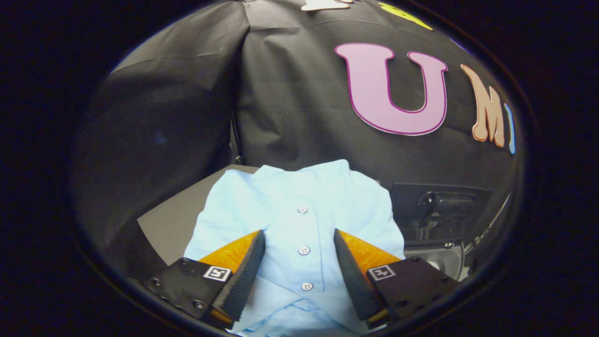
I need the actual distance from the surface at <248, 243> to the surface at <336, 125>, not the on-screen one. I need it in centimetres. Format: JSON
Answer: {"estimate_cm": 38.7}
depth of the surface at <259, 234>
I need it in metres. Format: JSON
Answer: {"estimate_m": 0.126}
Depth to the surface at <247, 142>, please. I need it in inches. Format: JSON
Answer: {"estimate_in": 20.0}
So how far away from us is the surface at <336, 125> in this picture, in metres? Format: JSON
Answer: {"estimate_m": 0.399}
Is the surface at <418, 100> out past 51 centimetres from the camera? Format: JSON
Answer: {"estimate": false}
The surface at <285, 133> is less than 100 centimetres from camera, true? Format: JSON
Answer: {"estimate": true}
